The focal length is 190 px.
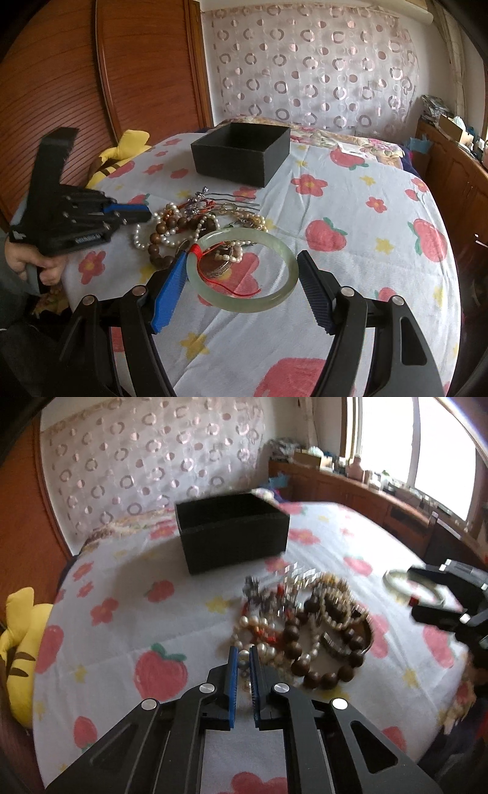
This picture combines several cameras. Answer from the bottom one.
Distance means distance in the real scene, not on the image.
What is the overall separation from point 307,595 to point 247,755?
6.24 inches

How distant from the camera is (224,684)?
3.29 inches

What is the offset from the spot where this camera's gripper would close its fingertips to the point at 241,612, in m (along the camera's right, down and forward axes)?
(-0.002, -0.027, 0.045)

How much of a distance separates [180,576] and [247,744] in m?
0.19

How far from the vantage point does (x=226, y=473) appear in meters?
1.67

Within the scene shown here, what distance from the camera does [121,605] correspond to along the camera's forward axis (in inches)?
7.23

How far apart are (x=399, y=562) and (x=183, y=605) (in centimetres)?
35.4

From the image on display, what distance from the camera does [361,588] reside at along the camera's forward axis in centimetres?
19.7

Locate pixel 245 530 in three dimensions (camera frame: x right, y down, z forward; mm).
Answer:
(2, -80, 192)

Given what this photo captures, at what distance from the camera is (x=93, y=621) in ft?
0.55

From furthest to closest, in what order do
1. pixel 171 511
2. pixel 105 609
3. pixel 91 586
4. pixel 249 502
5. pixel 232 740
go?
1. pixel 171 511
2. pixel 249 502
3. pixel 91 586
4. pixel 105 609
5. pixel 232 740

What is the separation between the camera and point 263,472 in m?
1.80

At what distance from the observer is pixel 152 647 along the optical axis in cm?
15.0

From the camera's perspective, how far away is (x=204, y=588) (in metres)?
0.20

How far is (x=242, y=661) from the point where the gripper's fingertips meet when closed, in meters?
0.007

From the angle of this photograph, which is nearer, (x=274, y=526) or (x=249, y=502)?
(x=274, y=526)

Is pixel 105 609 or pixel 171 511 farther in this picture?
pixel 171 511

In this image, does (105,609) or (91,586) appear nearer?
(105,609)

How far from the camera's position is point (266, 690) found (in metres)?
0.08

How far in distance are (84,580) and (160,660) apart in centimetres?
22.4

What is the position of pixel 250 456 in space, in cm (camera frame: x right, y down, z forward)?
(7.3, -164.2, 159.7)

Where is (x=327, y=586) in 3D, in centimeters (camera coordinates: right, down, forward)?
(9.0, -1.9, 18.8)

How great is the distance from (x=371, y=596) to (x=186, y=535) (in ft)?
0.72

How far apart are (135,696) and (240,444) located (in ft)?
7.31

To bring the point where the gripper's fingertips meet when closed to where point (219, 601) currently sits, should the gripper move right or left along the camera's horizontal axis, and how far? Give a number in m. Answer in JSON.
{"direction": "left", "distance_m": 0.024}

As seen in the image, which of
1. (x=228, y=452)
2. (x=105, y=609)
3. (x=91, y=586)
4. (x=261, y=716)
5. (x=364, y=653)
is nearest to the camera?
(x=261, y=716)

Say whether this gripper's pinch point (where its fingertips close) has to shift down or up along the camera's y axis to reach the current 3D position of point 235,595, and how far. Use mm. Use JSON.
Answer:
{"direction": "up", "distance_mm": 45}
